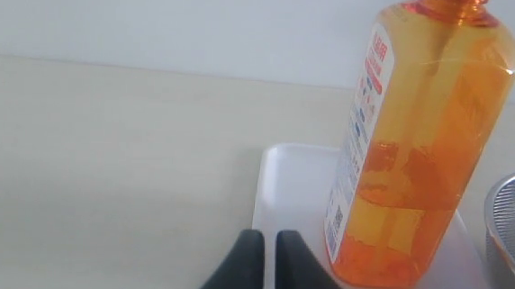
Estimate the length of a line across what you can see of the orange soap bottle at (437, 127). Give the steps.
Physical size ≈ 8.0 cm
Endpoints: (353, 105), (487, 140)
Size in pixels = √((487 - 353)² + (140 - 105)²) = 138 px
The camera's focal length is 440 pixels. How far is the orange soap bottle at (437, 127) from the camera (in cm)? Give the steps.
Distance from the camera = focal length × physical size / size in pixels = 440 × 8.0 / 138 = 25.5 cm
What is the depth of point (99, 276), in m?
0.325
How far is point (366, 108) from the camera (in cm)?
26.8
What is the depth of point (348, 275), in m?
0.332
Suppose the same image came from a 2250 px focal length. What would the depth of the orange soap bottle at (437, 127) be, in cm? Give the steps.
Distance from the camera = focal length × physical size / size in pixels = 2250 × 8.0 / 138 = 130.4 cm
